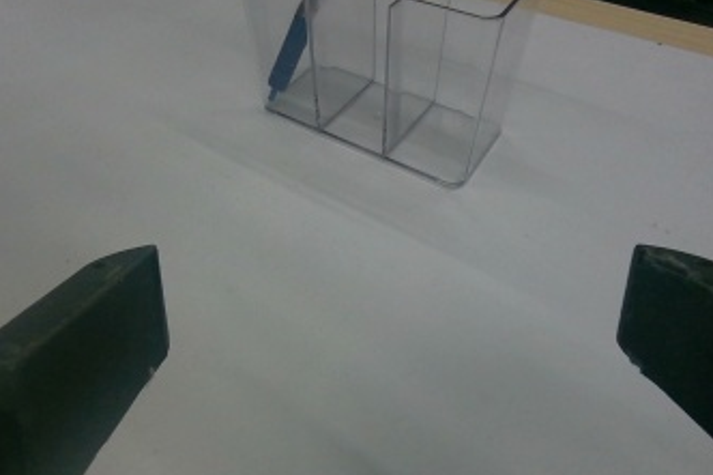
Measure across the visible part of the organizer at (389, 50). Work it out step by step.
True span ≈ 12.8 cm
Opposite edges: (265, 80), (510, 80)
Span in the image = 510 - 265 = 245 px
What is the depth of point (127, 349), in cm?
7.5
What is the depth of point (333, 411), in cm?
16.3
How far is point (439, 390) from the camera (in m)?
0.167
